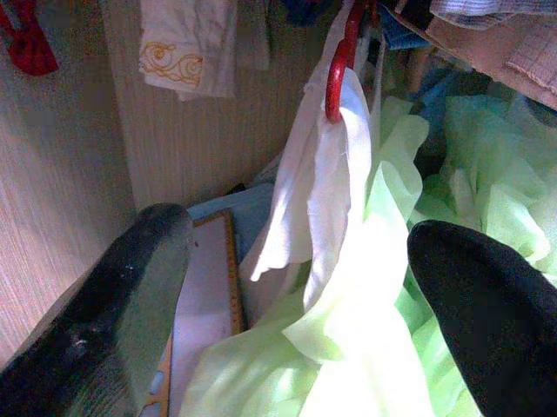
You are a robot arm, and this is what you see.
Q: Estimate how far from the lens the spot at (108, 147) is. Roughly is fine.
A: It's 51 centimeters away.
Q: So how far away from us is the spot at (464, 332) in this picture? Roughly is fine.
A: It's 8 centimeters away.
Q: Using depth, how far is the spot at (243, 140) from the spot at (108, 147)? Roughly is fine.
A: Around 20 centimeters, point to point.
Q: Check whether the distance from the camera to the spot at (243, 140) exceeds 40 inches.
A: No
